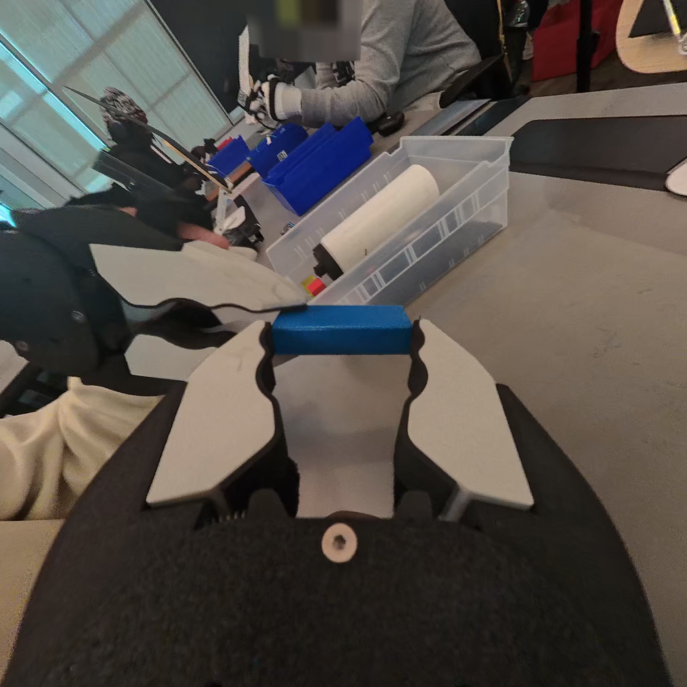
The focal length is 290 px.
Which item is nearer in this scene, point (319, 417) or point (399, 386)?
point (399, 386)

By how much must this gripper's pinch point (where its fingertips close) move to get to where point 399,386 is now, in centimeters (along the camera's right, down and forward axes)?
(6.1, 5.7, 16.8)

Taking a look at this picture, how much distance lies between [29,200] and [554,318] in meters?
5.646

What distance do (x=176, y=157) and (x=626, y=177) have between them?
4.203 m

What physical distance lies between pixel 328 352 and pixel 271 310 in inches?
1.30

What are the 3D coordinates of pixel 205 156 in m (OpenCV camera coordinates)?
(-0.984, -1.340, 2.061)

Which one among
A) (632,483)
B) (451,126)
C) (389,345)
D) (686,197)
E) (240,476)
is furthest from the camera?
(451,126)

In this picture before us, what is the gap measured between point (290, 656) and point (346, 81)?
145.4cm

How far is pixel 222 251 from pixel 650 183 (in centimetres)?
43.0

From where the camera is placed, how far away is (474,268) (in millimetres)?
357

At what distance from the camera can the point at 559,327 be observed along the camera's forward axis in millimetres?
262

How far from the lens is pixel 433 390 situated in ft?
0.284

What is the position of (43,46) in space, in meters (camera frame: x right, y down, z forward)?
(-3.354, -3.318, 3.218)

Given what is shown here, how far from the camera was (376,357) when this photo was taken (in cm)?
35.2

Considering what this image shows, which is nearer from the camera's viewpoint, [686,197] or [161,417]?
[161,417]

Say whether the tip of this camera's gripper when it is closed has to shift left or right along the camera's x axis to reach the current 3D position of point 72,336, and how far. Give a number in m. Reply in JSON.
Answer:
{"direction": "left", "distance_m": 0.132}

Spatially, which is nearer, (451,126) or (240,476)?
(240,476)

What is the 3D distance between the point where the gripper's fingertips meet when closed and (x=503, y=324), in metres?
0.221

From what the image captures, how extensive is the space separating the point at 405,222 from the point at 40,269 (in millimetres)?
418

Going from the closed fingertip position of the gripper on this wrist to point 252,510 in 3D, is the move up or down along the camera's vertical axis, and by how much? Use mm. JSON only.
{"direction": "down", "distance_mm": 43}

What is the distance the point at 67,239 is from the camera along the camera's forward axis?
122 mm

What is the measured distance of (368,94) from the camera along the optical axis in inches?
34.94

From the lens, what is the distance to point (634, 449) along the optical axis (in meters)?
0.191

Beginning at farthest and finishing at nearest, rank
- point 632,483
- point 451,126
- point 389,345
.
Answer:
point 451,126
point 632,483
point 389,345

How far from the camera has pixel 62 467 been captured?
1.046 feet

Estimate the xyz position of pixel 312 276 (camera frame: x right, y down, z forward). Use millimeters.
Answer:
(-54, -117, 498)

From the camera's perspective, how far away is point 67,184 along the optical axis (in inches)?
150.83
